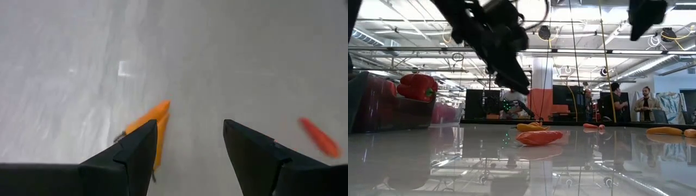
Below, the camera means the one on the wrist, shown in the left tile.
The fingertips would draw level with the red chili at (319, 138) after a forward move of 8.4cm.
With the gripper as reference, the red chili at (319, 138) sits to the right.
